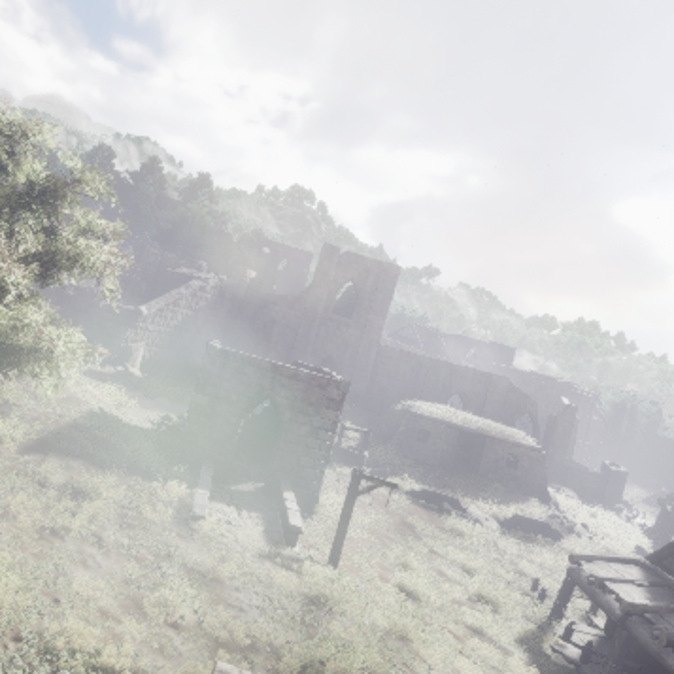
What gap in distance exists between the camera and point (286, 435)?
24736mm

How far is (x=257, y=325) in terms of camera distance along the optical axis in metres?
45.0

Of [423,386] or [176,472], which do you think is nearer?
[176,472]

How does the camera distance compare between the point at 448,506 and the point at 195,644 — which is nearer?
the point at 195,644

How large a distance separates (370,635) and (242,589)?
11.4ft

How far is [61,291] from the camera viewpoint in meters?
39.5

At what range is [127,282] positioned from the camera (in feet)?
163

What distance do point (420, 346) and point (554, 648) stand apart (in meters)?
57.7

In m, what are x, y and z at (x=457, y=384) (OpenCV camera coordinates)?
(8.53, 3.44, 47.51)

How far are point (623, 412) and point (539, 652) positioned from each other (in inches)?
2878

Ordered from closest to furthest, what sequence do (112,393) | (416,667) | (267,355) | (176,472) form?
(416,667) < (176,472) < (112,393) < (267,355)

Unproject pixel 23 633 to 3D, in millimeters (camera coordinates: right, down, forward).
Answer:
(-6164, 5835, 11299)

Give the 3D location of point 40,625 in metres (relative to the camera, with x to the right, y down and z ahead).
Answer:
(-6.11, 5.95, 11.88)

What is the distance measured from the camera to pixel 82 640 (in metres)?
11.8

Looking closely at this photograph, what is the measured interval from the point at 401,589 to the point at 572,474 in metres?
30.6

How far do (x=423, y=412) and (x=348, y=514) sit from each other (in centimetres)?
1883

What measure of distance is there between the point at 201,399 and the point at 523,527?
18.9 meters

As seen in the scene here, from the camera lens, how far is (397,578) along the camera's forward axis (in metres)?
22.6

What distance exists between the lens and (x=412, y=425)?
3858 cm

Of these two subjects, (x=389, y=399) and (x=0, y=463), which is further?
(x=389, y=399)

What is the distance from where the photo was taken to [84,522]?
629 inches

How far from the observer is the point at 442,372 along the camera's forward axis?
1850 inches

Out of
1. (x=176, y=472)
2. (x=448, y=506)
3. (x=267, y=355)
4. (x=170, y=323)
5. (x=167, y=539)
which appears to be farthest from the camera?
(x=267, y=355)
